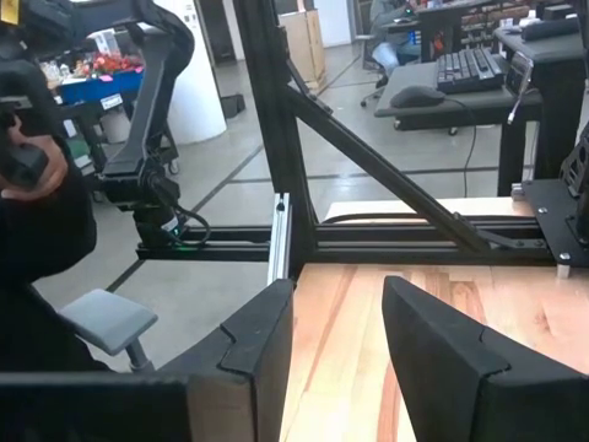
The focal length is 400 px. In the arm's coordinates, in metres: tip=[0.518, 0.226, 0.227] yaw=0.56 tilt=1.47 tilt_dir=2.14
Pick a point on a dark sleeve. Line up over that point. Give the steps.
Dark sleeve: at (25, 240)
Spot straight below the gripper: below the picture
Gap right in the picture ≈ -0.328 m
Gap up in the picture ≈ 0.287 m
Picture right, in the arm's axes = (cos(yaw), sin(yaw)) = (cos(0.56), sin(0.56)) = (0.847, 0.531)
Picture up, in the arm's axes = (-sin(yaw), cos(yaw)) = (-0.531, 0.847)
Move = gap right × picture right + gap up × picture up = -0.328 × (0.847, 0.531) + 0.287 × (-0.531, 0.847) = (-0.430, 0.069) m
New position = tip + move = (0.518, 0.226) + (-0.430, 0.069) = (0.088, 0.295) m
Distance to move = √((-0.430)² + 0.069²) = 0.436 m
Already lined up (within 0.02 m)? 0.436 ≥ 0.02, so no
